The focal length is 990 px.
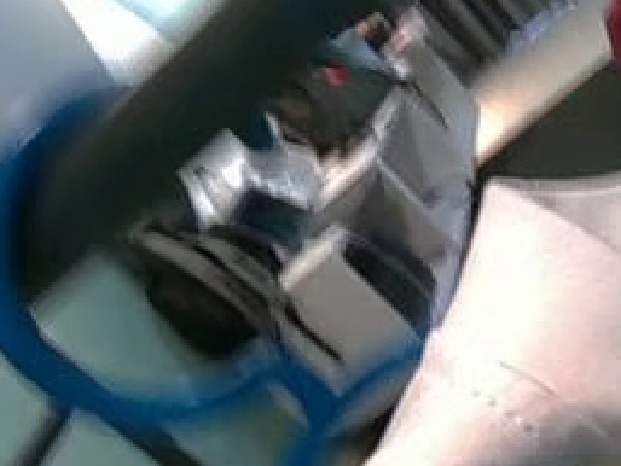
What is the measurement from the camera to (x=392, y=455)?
0.078 metres

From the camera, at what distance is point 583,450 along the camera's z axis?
7.7 cm

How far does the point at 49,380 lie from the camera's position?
6.54 inches

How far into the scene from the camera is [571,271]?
0.277 ft

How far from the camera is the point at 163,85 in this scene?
13.9 centimetres

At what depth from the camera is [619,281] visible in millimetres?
83

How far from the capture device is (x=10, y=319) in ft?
0.508

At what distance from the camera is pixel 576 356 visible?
0.080 metres

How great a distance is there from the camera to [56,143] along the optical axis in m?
0.149
